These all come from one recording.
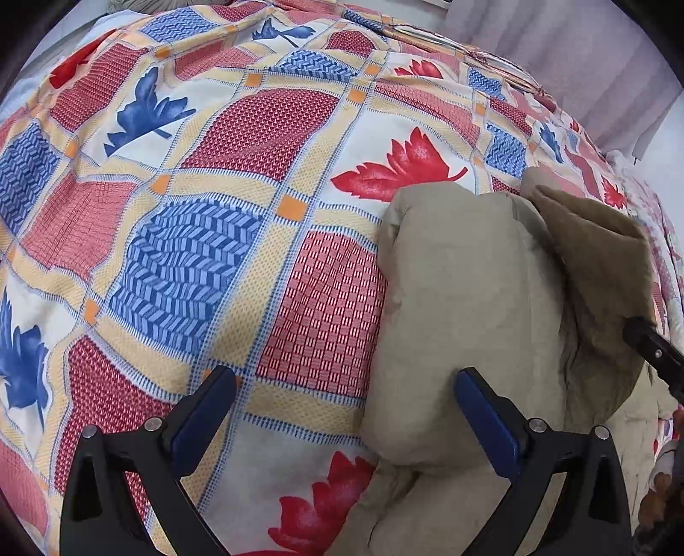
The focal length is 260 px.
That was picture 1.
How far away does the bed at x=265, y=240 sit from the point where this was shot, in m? 0.150 meters
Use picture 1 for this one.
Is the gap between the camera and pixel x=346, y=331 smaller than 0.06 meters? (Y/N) N
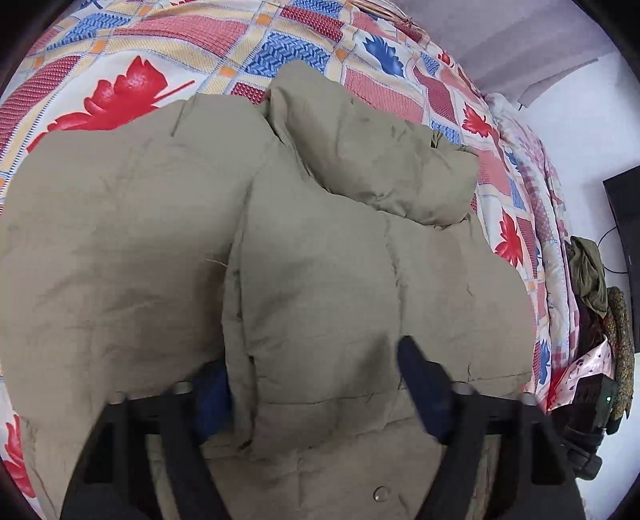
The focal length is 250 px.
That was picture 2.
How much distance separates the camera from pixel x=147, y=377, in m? 0.082 meters
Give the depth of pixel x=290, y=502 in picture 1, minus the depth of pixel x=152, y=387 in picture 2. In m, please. 0.026 meters
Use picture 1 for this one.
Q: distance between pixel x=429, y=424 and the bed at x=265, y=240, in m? 0.134 meters
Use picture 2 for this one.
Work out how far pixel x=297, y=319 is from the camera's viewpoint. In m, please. 0.107 meters
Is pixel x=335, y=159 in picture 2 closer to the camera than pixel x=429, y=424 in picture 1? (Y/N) N
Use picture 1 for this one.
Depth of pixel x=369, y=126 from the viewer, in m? 0.218 meters
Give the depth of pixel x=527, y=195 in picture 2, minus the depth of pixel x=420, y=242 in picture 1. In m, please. 0.360 meters
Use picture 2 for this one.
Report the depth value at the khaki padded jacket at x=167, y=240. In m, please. 0.097 meters
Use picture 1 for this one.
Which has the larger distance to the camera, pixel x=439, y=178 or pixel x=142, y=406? pixel x=439, y=178
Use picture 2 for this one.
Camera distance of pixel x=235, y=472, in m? 0.094 meters
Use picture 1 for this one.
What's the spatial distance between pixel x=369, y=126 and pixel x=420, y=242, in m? 0.154 meters
